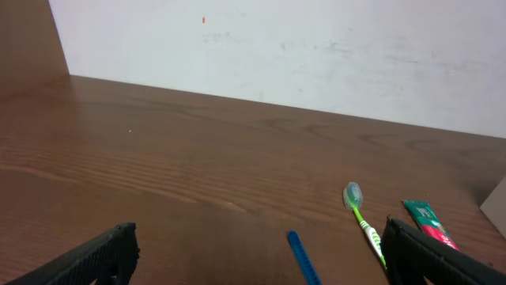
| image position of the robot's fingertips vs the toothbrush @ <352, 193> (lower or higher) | lower |
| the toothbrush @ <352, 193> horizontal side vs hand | right |
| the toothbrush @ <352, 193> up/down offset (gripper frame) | down 13.9 centimeters |
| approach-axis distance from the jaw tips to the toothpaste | 19.7 centimeters |
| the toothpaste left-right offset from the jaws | right 22.1 centimeters |
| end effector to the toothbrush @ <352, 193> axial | 20.8 centimeters |
